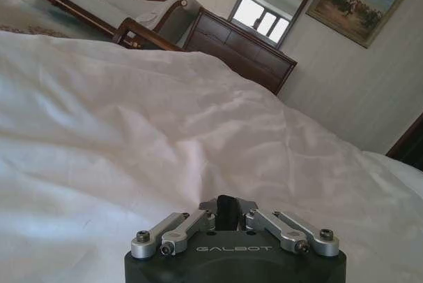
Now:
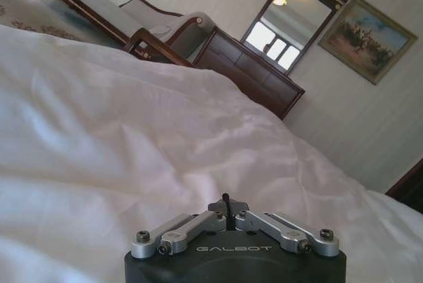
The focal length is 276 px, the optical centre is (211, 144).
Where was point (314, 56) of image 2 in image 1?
[303, 26]
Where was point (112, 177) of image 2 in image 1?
[114, 146]
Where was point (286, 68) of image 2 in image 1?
[276, 42]
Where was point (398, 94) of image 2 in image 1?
[390, 55]
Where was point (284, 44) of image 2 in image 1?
[274, 17]
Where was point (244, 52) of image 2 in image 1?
[233, 30]
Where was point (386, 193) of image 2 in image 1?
[386, 154]
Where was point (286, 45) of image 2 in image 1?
[275, 17]
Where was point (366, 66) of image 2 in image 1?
[356, 30]
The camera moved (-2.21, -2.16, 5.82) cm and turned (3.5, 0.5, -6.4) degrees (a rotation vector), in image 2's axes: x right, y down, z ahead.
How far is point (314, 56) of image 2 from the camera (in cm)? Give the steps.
In image 1: (303, 26)
Lens distortion: small
Corrected for the turn = (303, 26) rotated by (-3.5, -0.5, 6.4) degrees = (310, 56)
Disparity in x = 310 − 314 = -4 px, too small to triangulate
Depth ≈ 312.6 cm
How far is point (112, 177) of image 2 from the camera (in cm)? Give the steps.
In image 1: (114, 146)
Lens distortion: small
Corrected for the turn = (114, 146) rotated by (-3.5, -0.5, 6.4) degrees = (111, 152)
Disparity in y = 152 − 177 = -25 px
Pixels from centre = 152 − 144 = 8 px
Depth = (focal length × move down − pixels from centre × move ahead) ÷ disparity = (276 × (-2.16) − 8 × 5.82) ÷ (-25) = (-596.16 − 46.56) ÷ (-25) = -642.72 ÷ (-25) = 25.7 cm
